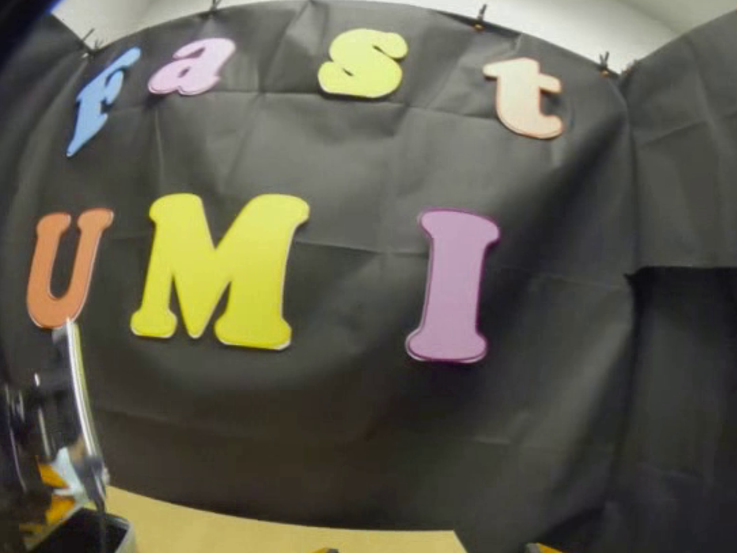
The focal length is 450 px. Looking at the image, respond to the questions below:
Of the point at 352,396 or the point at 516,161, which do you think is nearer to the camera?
the point at 352,396

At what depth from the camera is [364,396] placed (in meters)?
0.763

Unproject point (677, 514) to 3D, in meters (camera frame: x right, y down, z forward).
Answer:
(0.664, 0.555, 0.598)

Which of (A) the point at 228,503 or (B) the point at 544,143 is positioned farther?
(B) the point at 544,143

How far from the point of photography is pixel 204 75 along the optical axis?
93.8 cm

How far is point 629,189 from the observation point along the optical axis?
3.252ft

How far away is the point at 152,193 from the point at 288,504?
802mm

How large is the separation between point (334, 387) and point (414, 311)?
0.718 feet

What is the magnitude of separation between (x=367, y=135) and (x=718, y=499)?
1.164 m

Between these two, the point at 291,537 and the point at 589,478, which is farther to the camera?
the point at 589,478

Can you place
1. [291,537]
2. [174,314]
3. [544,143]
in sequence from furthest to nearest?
[544,143] → [174,314] → [291,537]

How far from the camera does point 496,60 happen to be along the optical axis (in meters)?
1.009

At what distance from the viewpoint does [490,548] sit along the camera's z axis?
0.741 meters

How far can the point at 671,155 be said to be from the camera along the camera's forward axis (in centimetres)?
90.9

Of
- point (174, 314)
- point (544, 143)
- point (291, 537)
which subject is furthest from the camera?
point (544, 143)

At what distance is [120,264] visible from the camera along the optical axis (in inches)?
32.18

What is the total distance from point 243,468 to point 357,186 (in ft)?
2.197

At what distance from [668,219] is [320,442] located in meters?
1.003

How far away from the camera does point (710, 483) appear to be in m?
0.564

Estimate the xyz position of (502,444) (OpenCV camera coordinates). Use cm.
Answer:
(27.5, 39.1, 78.4)

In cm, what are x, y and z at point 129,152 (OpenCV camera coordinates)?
(-59.6, -37.7, 89.8)

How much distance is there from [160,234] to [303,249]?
315 mm

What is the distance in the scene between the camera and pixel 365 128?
906 mm
